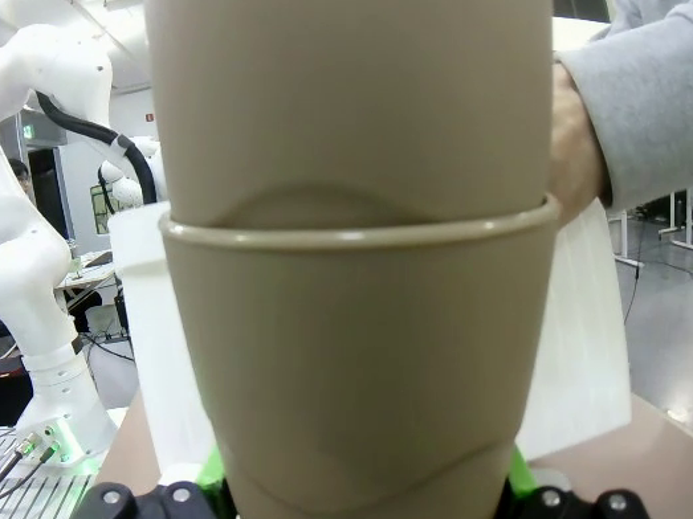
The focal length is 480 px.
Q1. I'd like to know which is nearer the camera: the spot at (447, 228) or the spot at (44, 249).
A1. The spot at (447, 228)

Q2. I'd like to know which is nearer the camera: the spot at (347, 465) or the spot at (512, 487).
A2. The spot at (347, 465)

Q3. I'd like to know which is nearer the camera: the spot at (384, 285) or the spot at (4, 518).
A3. The spot at (384, 285)

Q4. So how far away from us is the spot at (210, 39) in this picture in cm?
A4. 6.0cm

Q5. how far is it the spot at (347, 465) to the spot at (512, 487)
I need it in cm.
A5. 4.6cm

